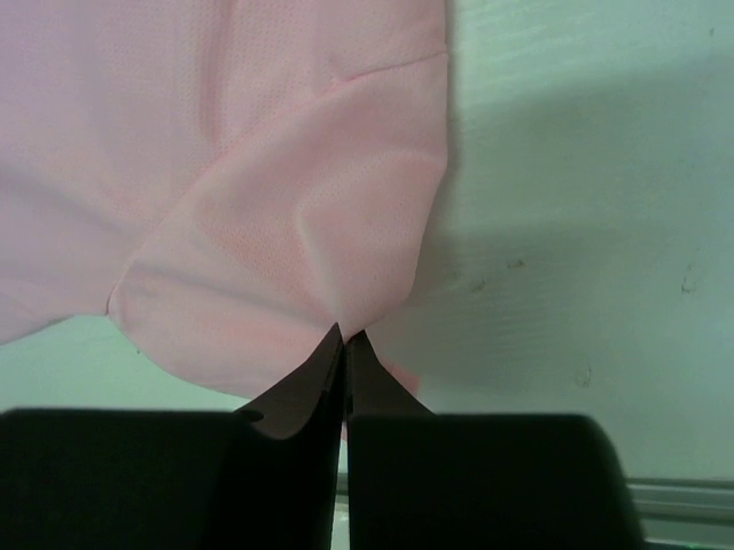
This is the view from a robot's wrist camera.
Query: Work out how far pixel x=536, y=78 is from the camera's viewpoint.
Result: 0.116 meters
Query: Can you tell me which is farther away, pixel x=83, y=117 or pixel x=212, y=64?
Result: pixel x=83, y=117
Query: Please compute the straight-line distance between pixel x=83, y=117 and pixel x=536, y=78.
Result: 0.146 meters
